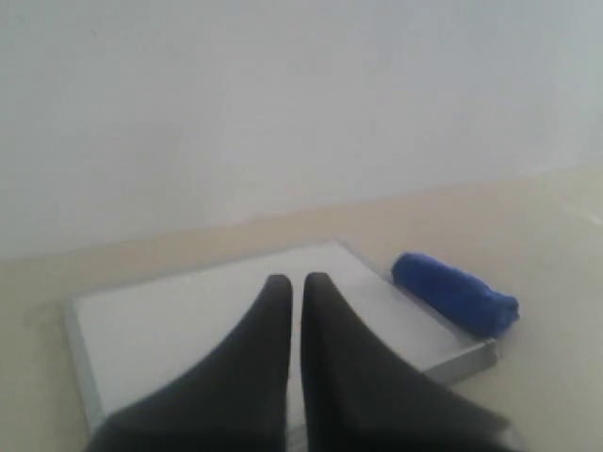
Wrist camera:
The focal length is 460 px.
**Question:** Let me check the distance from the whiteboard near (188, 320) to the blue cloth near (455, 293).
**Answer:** 32.4 cm

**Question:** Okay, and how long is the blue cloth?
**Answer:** 16.6 cm

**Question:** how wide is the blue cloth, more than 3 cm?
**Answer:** yes

